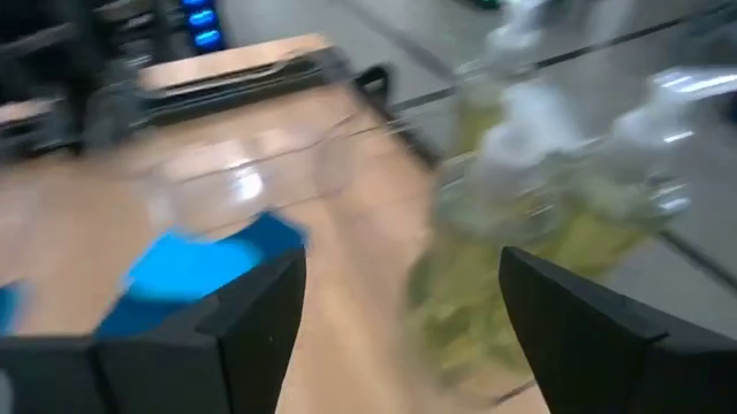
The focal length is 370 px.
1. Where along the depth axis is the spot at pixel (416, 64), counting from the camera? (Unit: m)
2.44 m
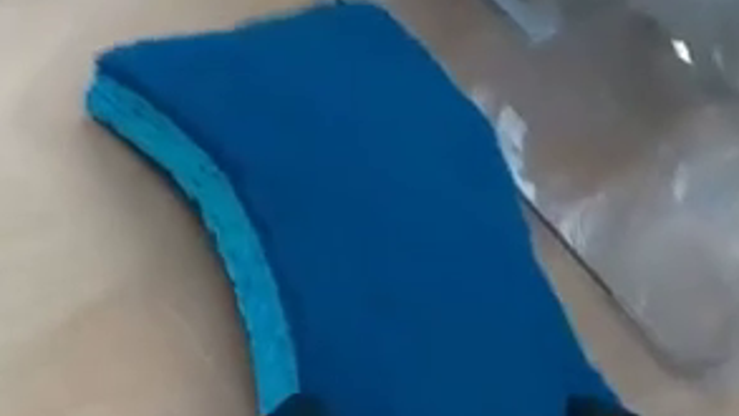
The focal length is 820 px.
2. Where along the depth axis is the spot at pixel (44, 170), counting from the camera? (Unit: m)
0.11 m
